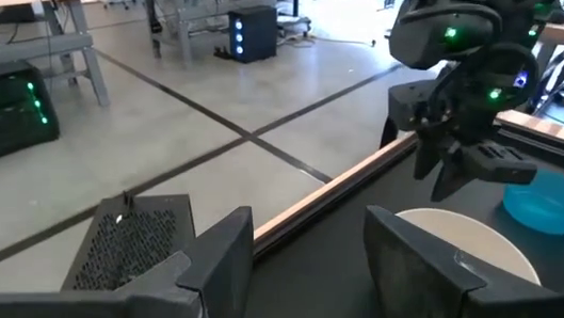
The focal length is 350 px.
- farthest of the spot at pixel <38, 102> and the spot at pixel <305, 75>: spot at pixel <305, 75>
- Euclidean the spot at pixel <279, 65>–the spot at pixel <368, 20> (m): 2.04
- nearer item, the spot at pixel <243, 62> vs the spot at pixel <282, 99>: spot at pixel <282, 99>
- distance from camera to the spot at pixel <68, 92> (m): 3.28
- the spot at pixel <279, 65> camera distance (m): 4.02
